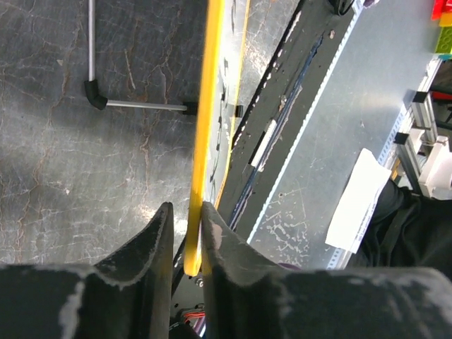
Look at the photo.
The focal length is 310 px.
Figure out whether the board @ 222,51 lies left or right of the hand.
right
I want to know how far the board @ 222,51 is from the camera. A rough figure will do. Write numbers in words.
thirteen centimetres
